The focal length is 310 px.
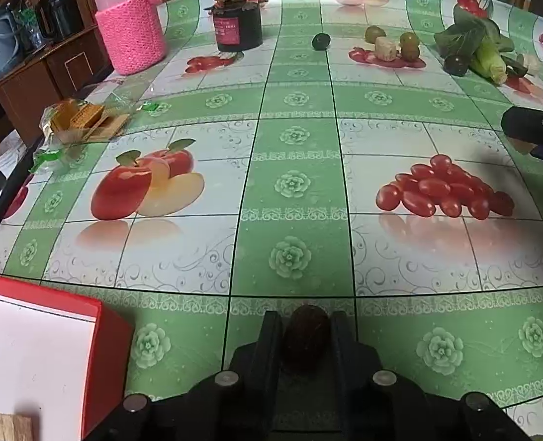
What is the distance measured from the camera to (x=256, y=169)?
0.189 meters

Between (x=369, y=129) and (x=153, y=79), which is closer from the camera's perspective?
(x=369, y=129)

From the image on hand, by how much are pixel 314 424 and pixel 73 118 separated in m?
0.300

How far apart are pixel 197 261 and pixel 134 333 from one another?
5.0cm

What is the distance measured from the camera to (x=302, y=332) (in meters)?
0.115

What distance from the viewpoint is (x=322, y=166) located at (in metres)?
0.185

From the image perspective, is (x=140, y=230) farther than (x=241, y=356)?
Yes

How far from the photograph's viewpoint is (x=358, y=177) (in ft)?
0.575

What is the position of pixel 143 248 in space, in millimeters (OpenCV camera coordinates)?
(-72, 15, 163)

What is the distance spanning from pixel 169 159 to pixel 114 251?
0.078 metres

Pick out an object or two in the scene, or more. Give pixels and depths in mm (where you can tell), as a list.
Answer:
- pink knitted jar (129, 29): 285 mm
- dark brown fruit (307, 341): 114 mm
- red box (35, 298)

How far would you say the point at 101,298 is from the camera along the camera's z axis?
0.480ft

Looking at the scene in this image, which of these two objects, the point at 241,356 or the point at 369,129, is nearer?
the point at 241,356

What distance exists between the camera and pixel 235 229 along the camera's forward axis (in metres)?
0.162

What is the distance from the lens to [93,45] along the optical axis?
0.995 meters

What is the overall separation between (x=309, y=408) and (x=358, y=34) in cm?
41.3

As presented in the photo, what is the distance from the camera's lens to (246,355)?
93mm

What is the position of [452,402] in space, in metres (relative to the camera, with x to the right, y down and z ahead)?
(0.049, 0.050, 0.062)
